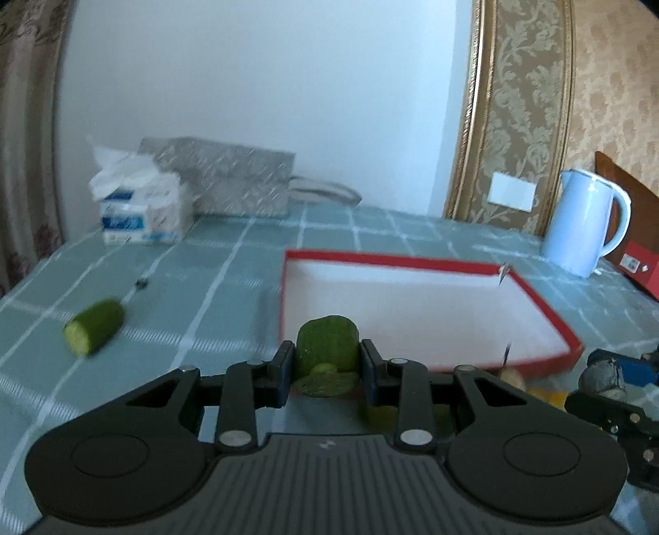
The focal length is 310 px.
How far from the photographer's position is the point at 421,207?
2.838 feet

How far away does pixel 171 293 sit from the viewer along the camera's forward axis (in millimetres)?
301

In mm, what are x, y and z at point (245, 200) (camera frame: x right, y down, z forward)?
(-142, -129, 514)

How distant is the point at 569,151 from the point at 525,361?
3.226ft

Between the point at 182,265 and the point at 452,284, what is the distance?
1.152 feet

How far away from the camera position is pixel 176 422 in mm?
62

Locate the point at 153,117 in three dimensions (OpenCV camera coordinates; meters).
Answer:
(-0.488, -0.444, 0.686)

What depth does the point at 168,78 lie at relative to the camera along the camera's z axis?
641 mm

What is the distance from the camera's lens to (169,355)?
0.226 m

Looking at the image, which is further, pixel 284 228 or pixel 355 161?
pixel 355 161

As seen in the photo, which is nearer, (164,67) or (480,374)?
(480,374)

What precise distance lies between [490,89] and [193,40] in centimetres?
81.0

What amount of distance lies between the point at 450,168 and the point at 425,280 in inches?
19.47

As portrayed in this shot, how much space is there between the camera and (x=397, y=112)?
0.739 m

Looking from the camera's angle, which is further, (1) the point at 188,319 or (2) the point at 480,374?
(1) the point at 188,319

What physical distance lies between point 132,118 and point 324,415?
3.023 feet

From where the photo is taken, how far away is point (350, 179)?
818mm

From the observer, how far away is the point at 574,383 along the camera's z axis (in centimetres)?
23.5

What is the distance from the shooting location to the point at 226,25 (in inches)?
23.20

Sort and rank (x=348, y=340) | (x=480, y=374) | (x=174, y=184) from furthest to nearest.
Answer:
(x=174, y=184), (x=348, y=340), (x=480, y=374)

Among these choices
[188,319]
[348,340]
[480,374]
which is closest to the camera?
[480,374]

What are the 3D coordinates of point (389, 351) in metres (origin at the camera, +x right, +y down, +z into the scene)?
(0.056, 0.068, 0.266)

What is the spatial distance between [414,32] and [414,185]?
18.14 inches
